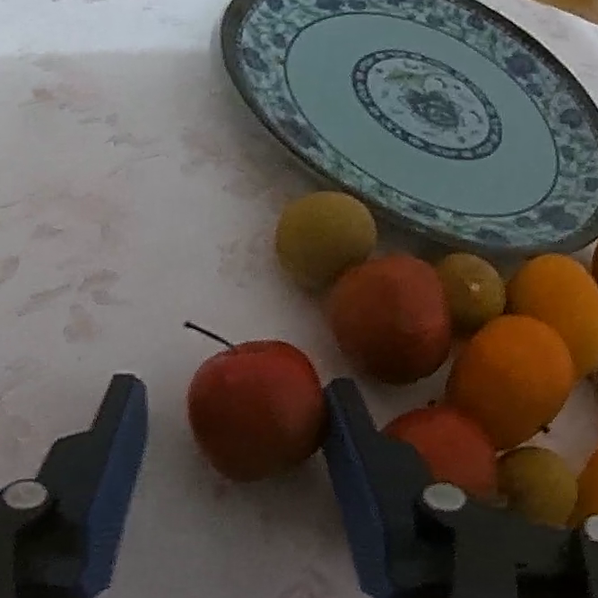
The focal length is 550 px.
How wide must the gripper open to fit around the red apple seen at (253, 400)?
0.028 meters
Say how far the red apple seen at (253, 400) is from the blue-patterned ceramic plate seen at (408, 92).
0.156 meters
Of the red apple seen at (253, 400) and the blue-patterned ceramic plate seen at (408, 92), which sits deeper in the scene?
the blue-patterned ceramic plate
